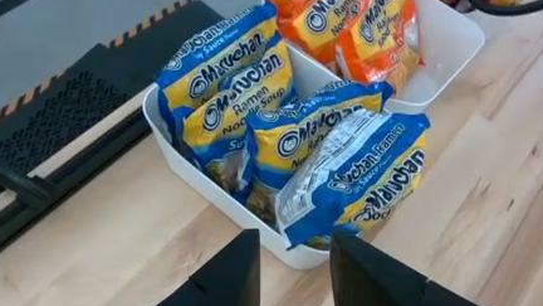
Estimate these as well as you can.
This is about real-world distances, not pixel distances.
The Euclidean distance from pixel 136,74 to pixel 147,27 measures 90.2 centimetres.
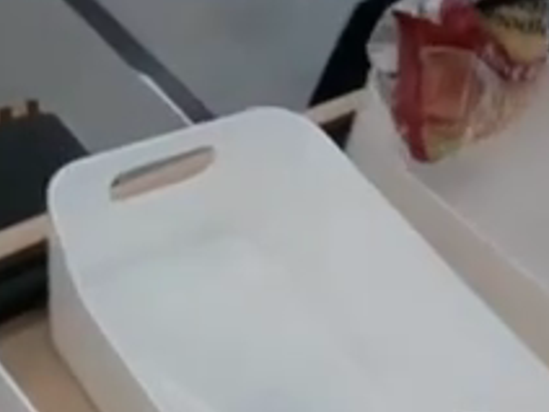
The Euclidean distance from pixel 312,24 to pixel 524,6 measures 185.2 centimetres.
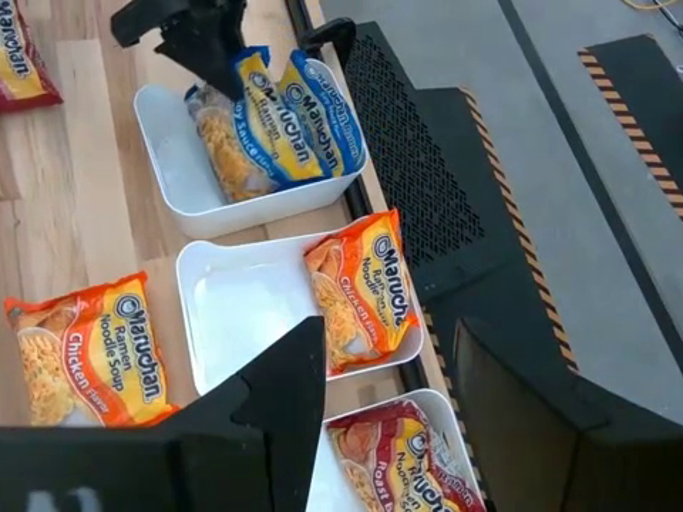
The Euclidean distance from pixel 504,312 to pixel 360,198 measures 108.8 centimetres.
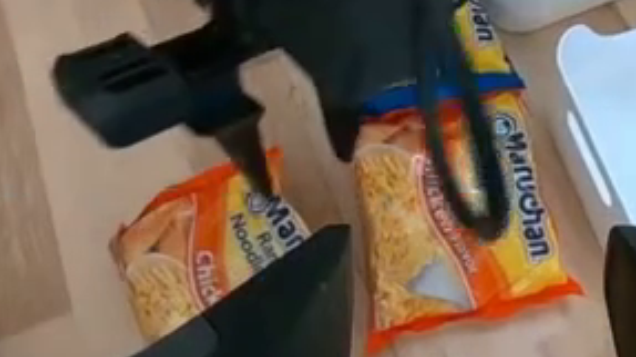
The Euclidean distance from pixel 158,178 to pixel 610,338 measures 29.3 centimetres.
